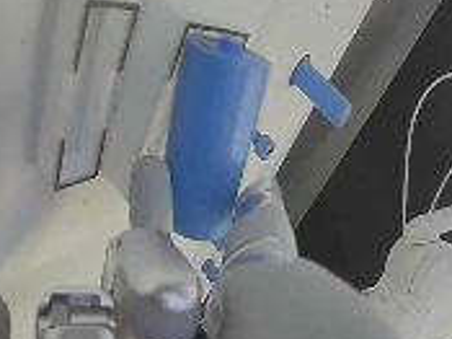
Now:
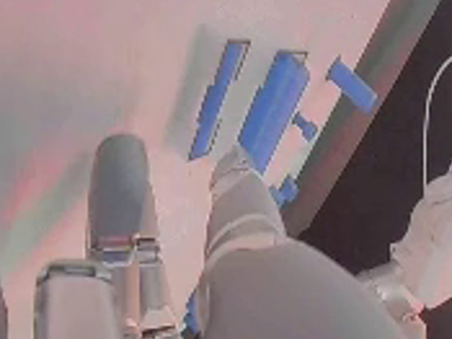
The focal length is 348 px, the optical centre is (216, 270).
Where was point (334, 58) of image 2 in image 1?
[300, 57]
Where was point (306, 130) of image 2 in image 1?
[259, 145]
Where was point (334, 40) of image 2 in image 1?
[301, 35]
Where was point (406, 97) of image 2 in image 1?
[388, 121]
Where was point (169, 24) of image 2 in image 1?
out of view
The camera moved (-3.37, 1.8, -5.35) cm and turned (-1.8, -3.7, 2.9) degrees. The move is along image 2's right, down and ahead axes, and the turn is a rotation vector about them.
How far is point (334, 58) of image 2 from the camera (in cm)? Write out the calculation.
Match in image 1: (300, 57)
Lens distortion: too large to triangulate
Depth ≈ 26.6 cm
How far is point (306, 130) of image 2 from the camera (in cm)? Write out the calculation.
Match in image 1: (259, 145)
Lens distortion: too large to triangulate
Depth ≈ 26.1 cm
